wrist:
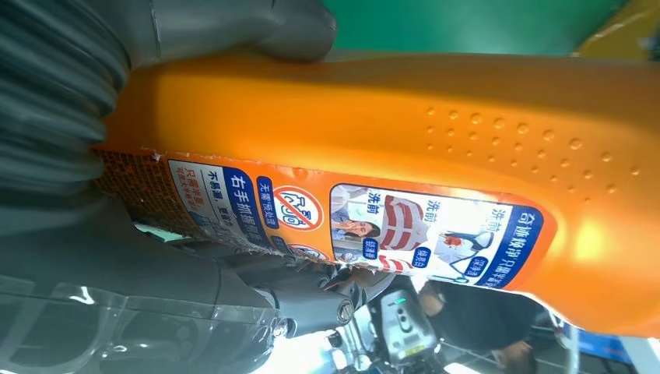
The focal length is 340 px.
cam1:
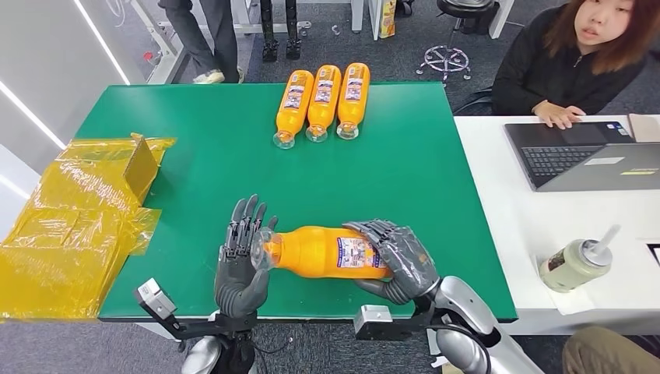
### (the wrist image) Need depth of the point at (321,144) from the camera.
around 3 inches

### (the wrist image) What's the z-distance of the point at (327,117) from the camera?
around 3 inches

